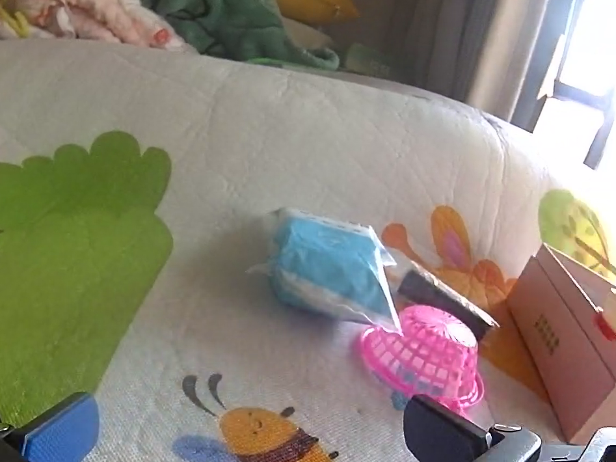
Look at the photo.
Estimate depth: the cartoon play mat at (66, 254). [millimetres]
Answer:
From the viewpoint of this photo, the cartoon play mat at (66, 254) is 259 millimetres away.
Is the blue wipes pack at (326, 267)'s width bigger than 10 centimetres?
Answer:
no
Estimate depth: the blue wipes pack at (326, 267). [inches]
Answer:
The z-distance from the camera to the blue wipes pack at (326, 267) is 10.2 inches.
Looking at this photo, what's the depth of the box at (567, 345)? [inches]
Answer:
In camera coordinates, the box at (567, 345) has a depth of 11.7 inches.
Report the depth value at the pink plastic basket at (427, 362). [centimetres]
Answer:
The pink plastic basket at (427, 362) is at a depth of 24.6 centimetres.
